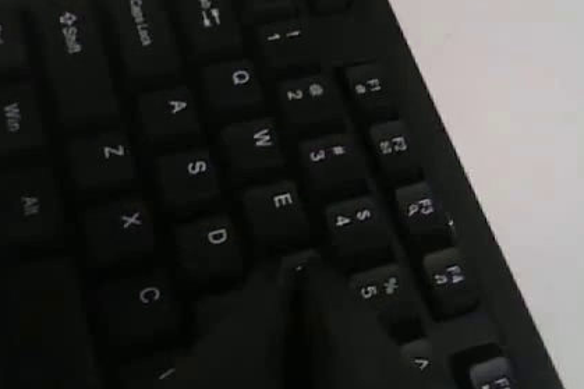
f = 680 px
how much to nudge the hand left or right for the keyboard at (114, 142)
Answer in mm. 44 mm to the left.
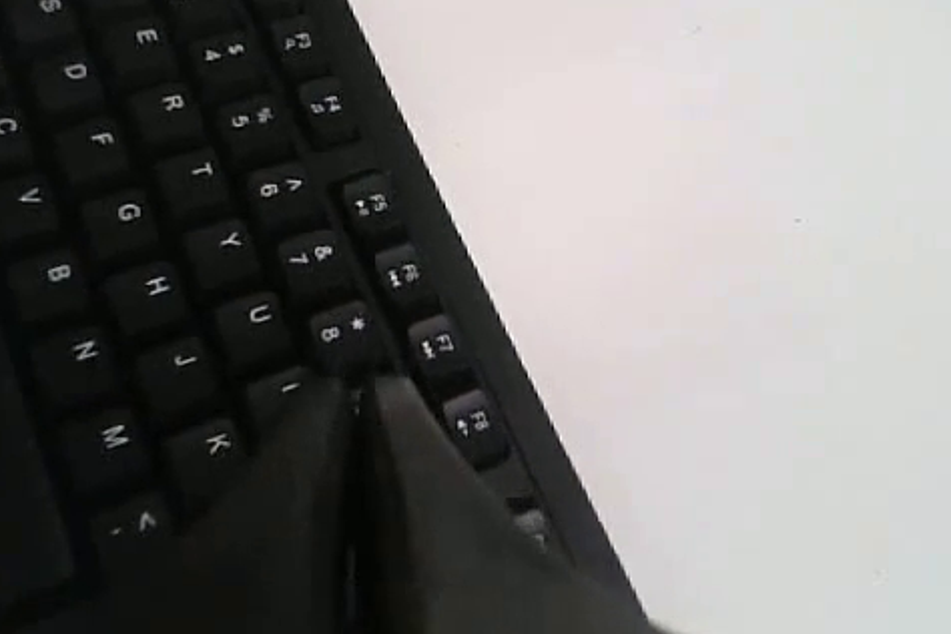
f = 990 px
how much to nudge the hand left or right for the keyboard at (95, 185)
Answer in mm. 56 mm to the left.
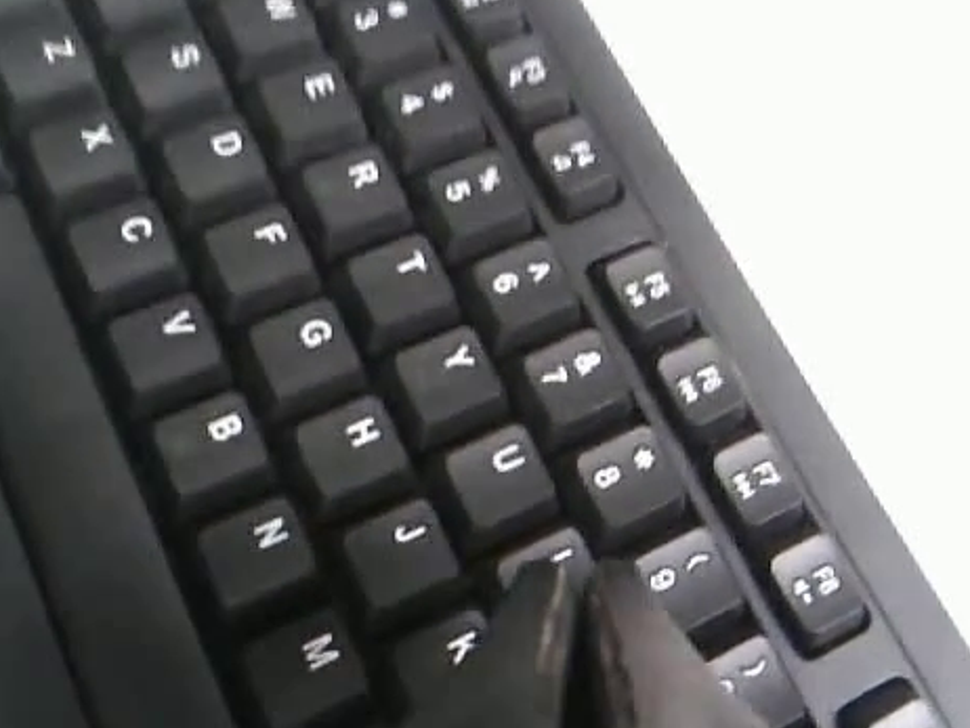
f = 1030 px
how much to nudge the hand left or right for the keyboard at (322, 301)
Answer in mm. 41 mm to the left.
